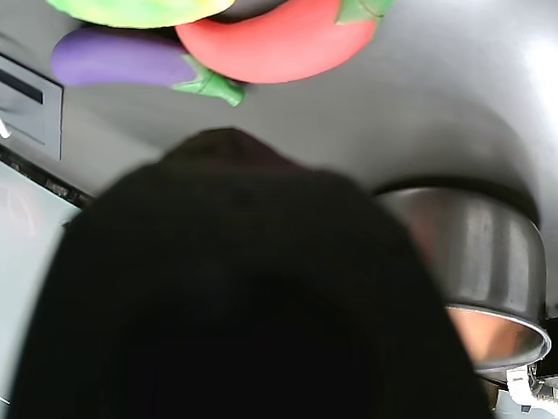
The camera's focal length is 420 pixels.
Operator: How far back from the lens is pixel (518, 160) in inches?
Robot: 9.6 in
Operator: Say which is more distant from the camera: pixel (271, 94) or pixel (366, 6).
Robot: pixel (271, 94)
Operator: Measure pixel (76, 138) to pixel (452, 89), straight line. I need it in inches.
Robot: 13.6 in
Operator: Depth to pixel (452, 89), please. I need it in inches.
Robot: 8.5 in
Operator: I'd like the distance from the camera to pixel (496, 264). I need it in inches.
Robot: 9.2 in
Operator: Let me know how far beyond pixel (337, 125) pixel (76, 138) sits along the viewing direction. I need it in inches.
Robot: 4.3 in
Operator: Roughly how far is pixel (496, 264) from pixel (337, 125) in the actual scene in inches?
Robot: 5.5 in
